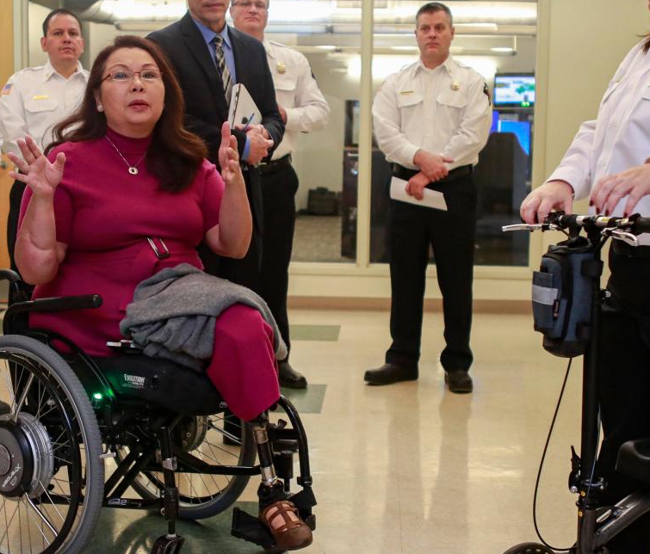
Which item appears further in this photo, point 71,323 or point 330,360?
point 330,360

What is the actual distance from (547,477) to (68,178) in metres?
1.70

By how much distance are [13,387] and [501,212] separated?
198 inches

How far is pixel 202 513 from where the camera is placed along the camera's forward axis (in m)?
2.92

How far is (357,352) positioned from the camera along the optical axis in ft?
18.0

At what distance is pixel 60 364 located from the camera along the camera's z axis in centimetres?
235

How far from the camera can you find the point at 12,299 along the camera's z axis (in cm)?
288

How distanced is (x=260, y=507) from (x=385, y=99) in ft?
9.24

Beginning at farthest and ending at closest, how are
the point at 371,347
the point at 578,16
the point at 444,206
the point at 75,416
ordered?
the point at 578,16 > the point at 371,347 > the point at 444,206 > the point at 75,416

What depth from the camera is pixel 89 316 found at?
2564 millimetres

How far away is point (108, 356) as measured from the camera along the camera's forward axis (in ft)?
8.09

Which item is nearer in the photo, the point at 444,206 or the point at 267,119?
the point at 267,119

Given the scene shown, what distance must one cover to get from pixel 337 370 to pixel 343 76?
8.94ft

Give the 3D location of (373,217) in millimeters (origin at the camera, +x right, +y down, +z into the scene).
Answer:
(315, -390, 7155)

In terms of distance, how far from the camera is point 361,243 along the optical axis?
7033mm

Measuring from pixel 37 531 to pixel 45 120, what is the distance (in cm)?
249

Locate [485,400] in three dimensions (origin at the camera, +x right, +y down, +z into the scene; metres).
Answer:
(0.66, 0.50, 4.45)

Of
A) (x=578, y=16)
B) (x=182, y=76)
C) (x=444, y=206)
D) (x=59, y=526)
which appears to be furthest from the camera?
(x=578, y=16)

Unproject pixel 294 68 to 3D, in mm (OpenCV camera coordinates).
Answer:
(-141, -960, 5073)

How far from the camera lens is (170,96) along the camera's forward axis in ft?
9.11

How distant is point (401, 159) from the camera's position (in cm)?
479

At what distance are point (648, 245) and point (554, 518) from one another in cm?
113
